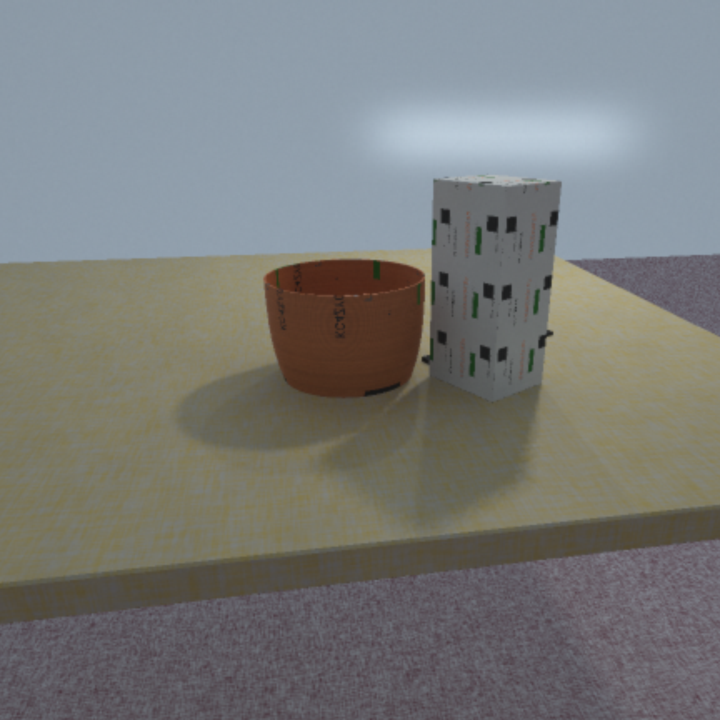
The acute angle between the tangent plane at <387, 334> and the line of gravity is 3°.
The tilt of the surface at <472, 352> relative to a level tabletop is 90°.
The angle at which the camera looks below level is 20°.
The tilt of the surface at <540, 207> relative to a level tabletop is 90°.
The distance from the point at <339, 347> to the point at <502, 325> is 15cm.
